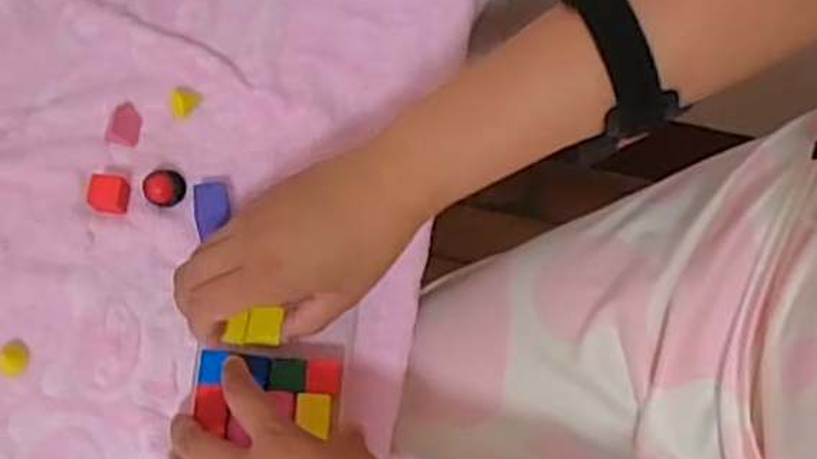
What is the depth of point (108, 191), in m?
0.537
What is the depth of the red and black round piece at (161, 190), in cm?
55.1
